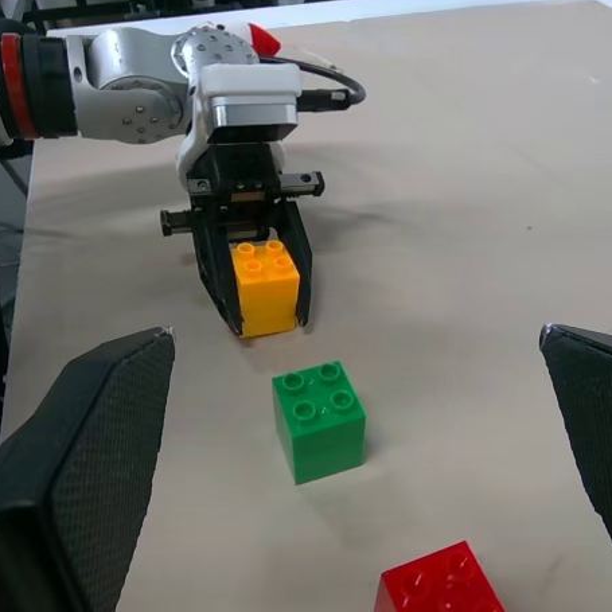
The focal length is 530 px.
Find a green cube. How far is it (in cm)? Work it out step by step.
Pixel: (319, 410)
Opposite edges: (305, 370), (336, 471)
Size in the image = √((336 - 305)² + (471 - 370)²) = 106 px
Real size ≈ 4.3 cm
Distance = focal length × real size / size in the image = 530 × 4.3 / 106 = 21.5 cm
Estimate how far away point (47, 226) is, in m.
0.36
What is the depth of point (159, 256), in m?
0.34
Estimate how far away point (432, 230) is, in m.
0.35
